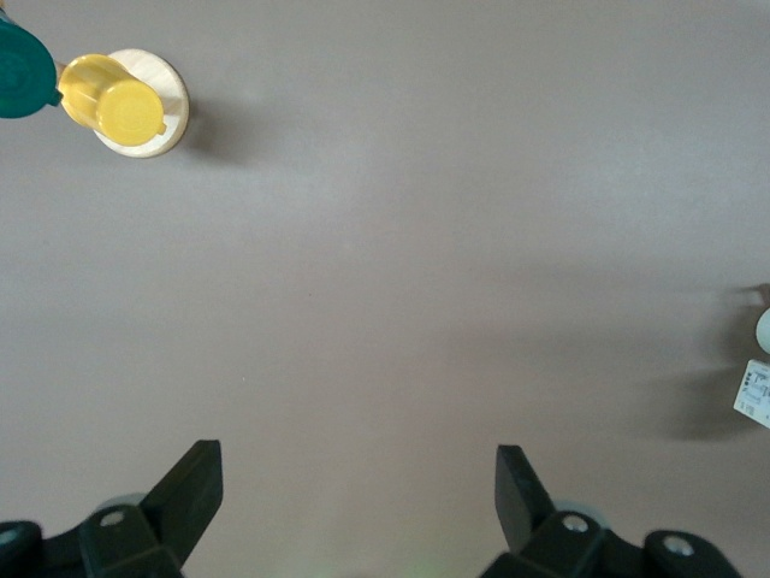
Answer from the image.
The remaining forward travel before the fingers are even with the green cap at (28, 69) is 0.24 metres.
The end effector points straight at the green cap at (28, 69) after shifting 0.29 metres left and 0.23 metres up.
